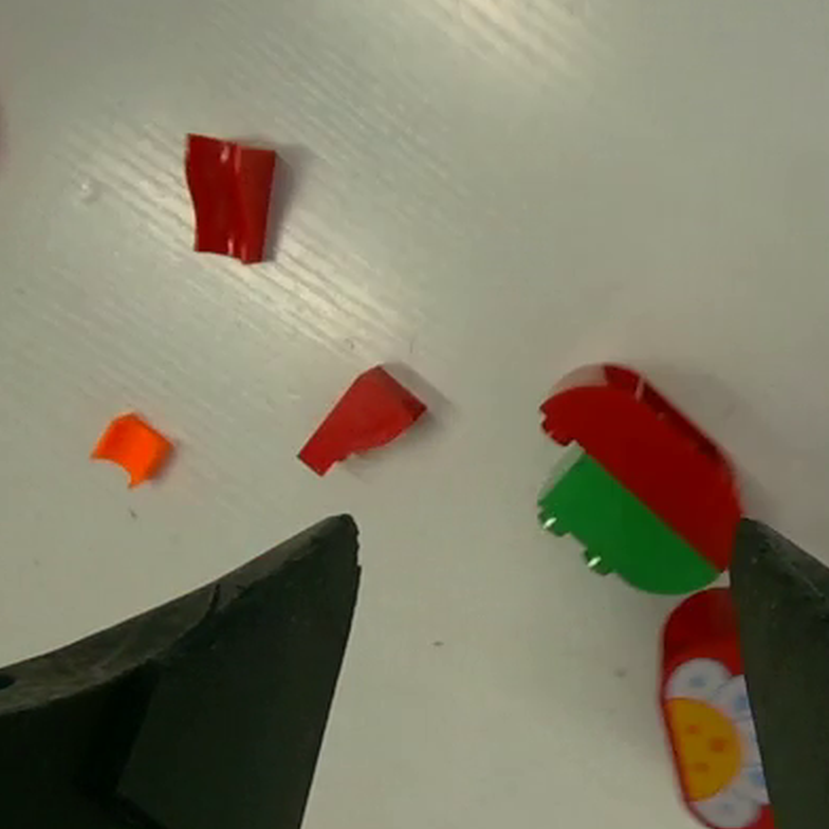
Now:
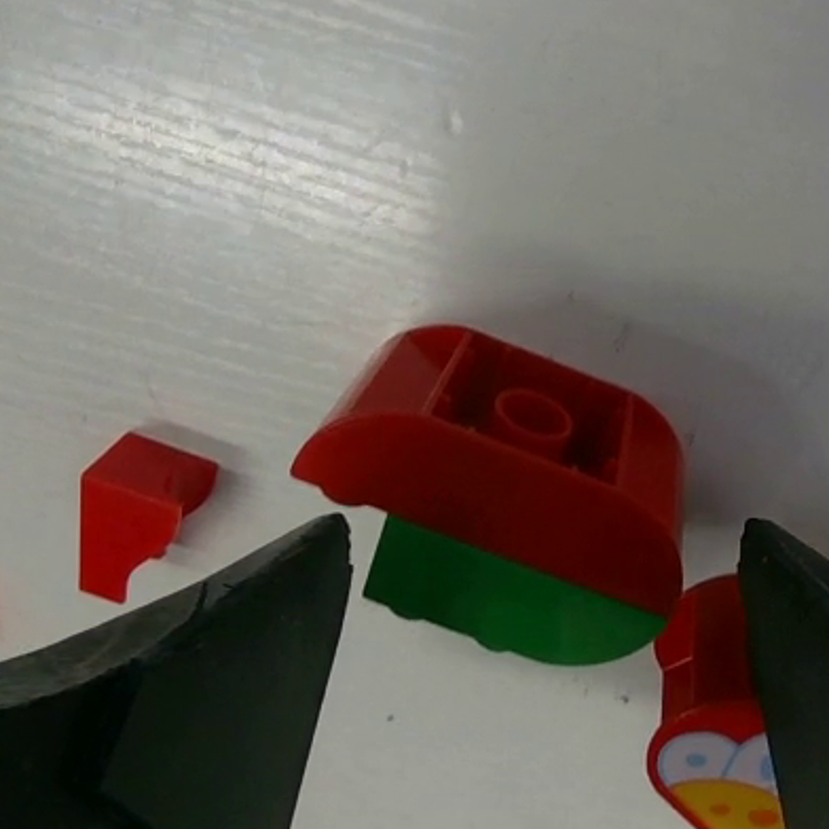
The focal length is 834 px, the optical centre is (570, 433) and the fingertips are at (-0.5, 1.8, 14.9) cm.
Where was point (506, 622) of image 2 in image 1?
[620, 550]
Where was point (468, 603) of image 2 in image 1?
[602, 530]
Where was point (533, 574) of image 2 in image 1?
[654, 520]
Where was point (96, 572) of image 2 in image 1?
[319, 448]
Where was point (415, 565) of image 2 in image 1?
[583, 493]
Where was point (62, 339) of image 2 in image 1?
[371, 293]
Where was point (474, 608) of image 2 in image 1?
[604, 534]
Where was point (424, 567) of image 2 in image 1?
[587, 496]
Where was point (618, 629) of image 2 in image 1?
[688, 571]
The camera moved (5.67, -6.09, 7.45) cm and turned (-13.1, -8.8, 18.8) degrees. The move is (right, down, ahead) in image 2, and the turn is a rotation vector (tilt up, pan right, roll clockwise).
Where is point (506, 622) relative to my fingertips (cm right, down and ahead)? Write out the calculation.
Same point in image 1: (620, 550)
Lens distortion: small
Corrected for the turn = (620, 550) rotated by (13.1, 8.8, -18.8) degrees = (753, 318)
Parallax in y = 318 - 622 = -304 px
Pixels from centre = 318 - 433 = -115 px
Depth = (focal length * move down - pixels from centre * move ahead) / parallax = (834 * (-6.09) - (-115) * 7.45) / (-304) = (-5079.06 - (-856.75)) / (-304) = -4222.31 / (-304) = 13.9 cm
Right of the camera = (x - centre x) * depth / focal length = (506 - 570) * 13.9 / 834 = -1.1 cm
Down from the camera = (y - centre y) * depth / focal length = (622 - 433) * 13.9 / 834 = 3.1 cm
From the fingertips = (right, down, depth) - fingertips = (-1.1, 3.1, 13.9) - (-0.5, 1.8, 14.9) = (-0.6, 1.3, -1.0) cm
Would the fingertips close on that exact spot? yes
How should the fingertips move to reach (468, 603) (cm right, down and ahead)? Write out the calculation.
Same point in image 1: (602, 530)
Lens distortion: small
Corrected for the turn = (602, 530) rotated by (13.1, 8.8, -18.8) degrees = (729, 304)
Parallax in y = 304 - 603 = -299 px
Pixels from centre = 304 - 433 = -129 px
Depth = (focal length * move down - pixels from centre * move ahead) / parallax = (834 * (-6.09) - (-129) * 7.45) / (-299) = (-5079.06 - (-961.05)) / (-299) = -4118.01 / (-299) = 13.8 cm
Right of the camera = (x - centre x) * depth / focal length = (468 - 570) * 13.8 / 834 = -1.7 cm
Down from the camera = (y - centre y) * depth / focal length = (603 - 433) * 13.8 / 834 = 2.8 cm
From the fingertips = (right, down, depth) - fingertips = (-1.7, 2.8, 13.8) - (-0.5, 1.8, 14.9) = (-1.2, 1.0, -1.1) cm
Would the fingertips close on that exact spot? yes
